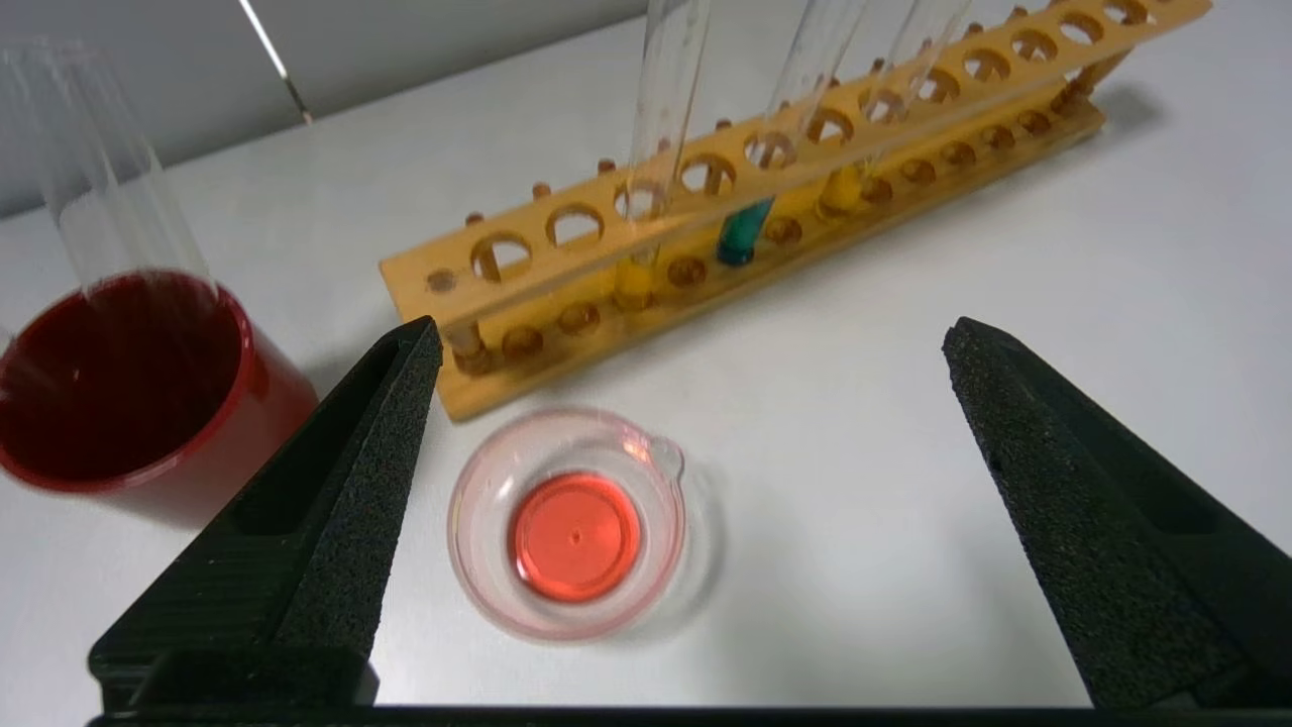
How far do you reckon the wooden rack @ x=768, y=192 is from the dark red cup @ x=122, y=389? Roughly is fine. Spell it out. Two hundred sixty-five millimetres.
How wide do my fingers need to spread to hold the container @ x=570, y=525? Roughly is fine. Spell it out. One hundred two millimetres.
